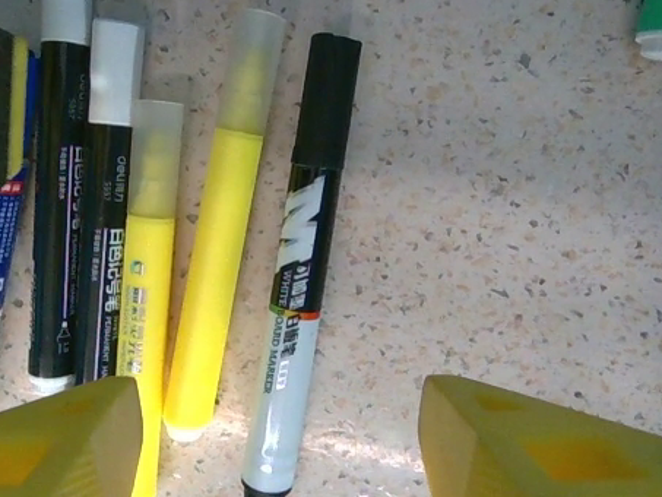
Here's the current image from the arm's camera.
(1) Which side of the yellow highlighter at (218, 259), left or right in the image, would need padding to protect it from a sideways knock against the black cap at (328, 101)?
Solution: Right
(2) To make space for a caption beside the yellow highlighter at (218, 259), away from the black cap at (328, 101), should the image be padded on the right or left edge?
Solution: Left
